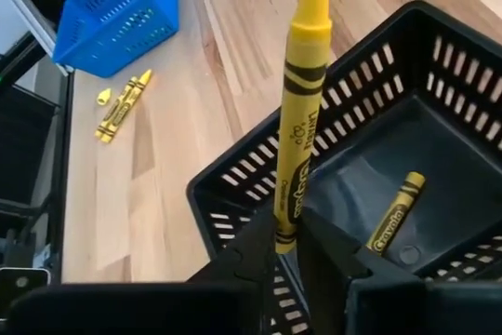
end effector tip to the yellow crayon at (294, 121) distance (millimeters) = 46
